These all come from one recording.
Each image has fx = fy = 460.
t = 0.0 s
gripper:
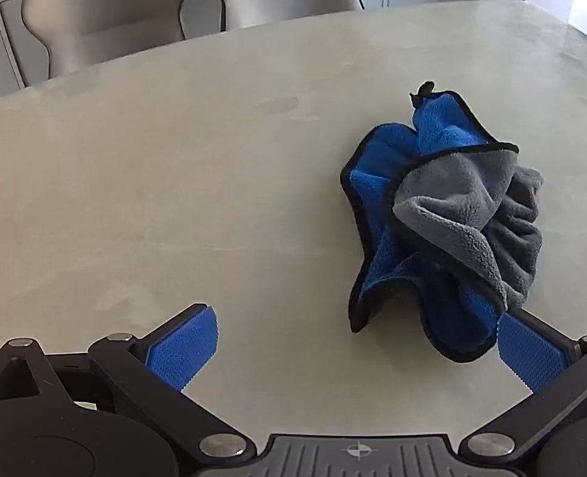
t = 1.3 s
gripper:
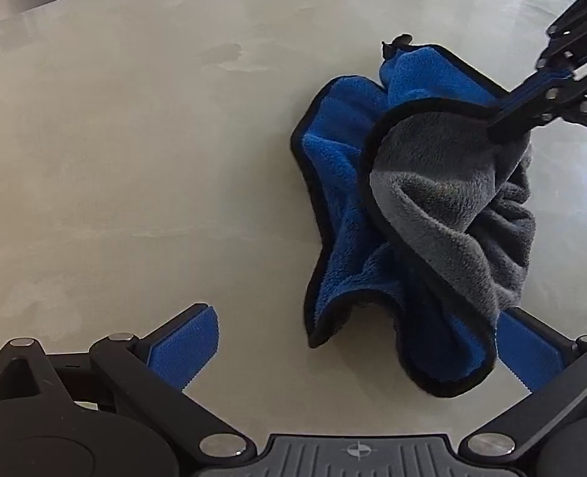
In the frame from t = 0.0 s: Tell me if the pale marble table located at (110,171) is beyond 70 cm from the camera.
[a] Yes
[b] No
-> b
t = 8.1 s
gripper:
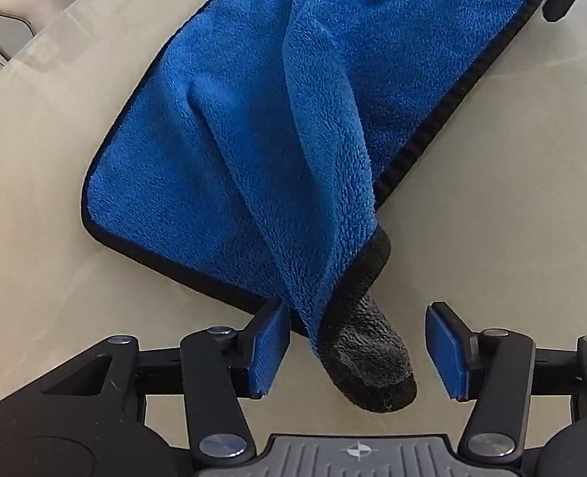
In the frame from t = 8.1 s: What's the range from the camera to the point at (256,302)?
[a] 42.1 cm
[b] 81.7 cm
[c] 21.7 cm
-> c
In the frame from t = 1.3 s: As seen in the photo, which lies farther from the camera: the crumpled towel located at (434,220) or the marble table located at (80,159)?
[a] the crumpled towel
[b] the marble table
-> b
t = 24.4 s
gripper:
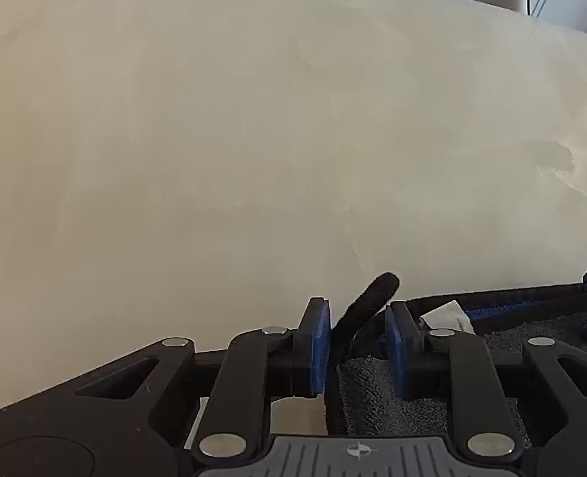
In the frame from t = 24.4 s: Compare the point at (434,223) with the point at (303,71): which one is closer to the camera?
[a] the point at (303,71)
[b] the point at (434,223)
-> b
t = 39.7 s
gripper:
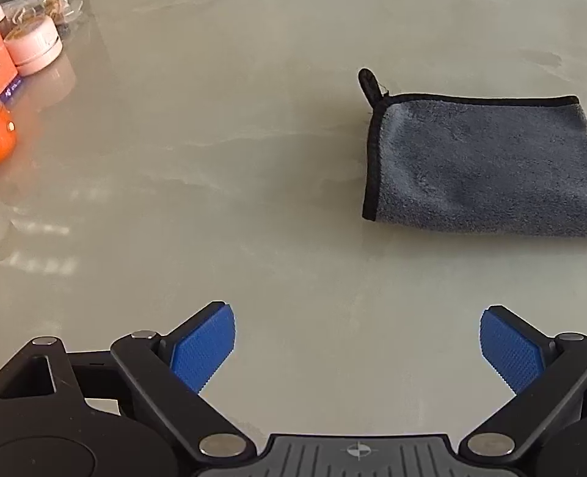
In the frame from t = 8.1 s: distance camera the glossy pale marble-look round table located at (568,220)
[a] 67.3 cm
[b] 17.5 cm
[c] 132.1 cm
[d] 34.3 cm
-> b
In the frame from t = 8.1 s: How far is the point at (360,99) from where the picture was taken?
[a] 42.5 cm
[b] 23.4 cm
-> b
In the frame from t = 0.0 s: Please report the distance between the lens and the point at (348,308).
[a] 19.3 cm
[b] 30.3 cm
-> b
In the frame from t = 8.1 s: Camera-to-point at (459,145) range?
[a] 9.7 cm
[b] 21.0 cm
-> b
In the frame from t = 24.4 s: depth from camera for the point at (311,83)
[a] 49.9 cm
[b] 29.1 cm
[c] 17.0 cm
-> b
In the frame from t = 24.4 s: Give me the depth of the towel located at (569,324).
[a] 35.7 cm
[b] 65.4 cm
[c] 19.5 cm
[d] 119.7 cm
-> c
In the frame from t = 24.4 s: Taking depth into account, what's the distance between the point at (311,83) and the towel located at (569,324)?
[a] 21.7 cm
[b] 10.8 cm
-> a
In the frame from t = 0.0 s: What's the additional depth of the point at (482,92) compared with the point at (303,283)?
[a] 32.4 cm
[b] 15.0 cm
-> b
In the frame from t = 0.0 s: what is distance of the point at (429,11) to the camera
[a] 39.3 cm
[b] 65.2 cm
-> b
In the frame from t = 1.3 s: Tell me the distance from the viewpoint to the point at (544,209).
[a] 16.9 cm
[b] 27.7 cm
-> b
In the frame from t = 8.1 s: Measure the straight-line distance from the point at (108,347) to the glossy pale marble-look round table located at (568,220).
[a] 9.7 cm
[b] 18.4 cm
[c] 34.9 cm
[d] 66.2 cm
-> b
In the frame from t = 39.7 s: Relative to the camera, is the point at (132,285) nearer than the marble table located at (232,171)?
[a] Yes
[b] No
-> a
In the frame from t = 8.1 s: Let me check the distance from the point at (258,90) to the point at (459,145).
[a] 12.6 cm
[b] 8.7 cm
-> a
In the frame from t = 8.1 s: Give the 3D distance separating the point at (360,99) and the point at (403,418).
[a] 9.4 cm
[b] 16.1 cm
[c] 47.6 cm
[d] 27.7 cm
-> b
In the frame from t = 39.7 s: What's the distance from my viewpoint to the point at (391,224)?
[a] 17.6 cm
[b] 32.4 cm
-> b
